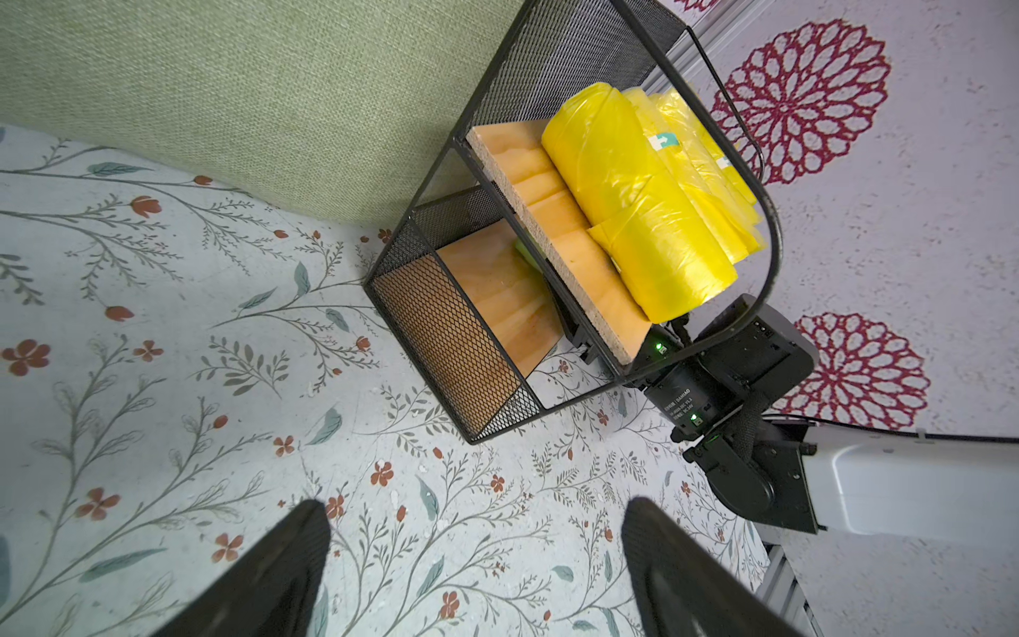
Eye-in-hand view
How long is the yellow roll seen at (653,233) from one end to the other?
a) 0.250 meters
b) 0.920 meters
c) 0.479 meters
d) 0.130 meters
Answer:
d
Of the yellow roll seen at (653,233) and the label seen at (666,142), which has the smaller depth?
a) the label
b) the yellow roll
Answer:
b
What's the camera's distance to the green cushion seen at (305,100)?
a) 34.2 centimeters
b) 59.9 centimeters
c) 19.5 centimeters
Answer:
c
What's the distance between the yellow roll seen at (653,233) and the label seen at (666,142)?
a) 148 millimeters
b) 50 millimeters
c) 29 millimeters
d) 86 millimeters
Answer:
d
